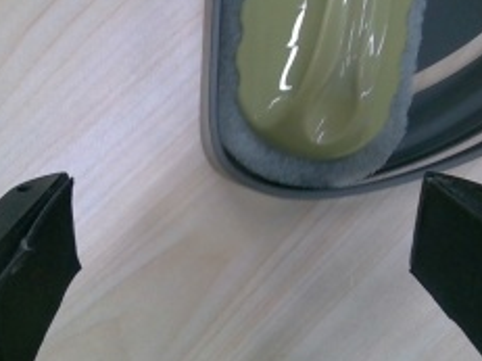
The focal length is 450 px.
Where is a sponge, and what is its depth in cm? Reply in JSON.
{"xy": [291, 165], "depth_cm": 17.0}
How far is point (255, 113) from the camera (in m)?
0.16
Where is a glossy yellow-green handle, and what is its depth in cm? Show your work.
Location: (326, 9)
Edges: (242, 24), (404, 44)
Span in pixels = sqrt((404 - 242)**2 + (44 - 24)**2) = 163 px
Actual span ~ 5.9 cm
Distance from the camera = focal length * actual span / span in pixels = 450 * 5.9 / 163 = 16.3 cm
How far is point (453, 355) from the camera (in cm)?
20.6
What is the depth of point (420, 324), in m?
0.20
